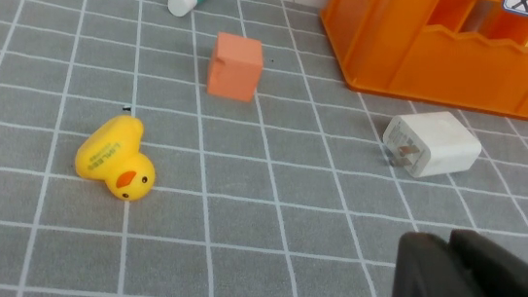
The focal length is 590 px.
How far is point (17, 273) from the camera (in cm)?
30.1
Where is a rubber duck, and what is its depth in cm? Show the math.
Location: (110, 157)
Edge pixels: (91, 137), (155, 174)
Size in pixels = sqrt((155 - 91)**2 + (174 - 137)**2) = 74 px
Physical size ~ 4.4 cm
Distance = focal length * physical size / size in pixels = 590 * 4.4 / 74 = 35.1 cm
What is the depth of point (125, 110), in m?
0.425
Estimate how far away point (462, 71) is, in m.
0.512
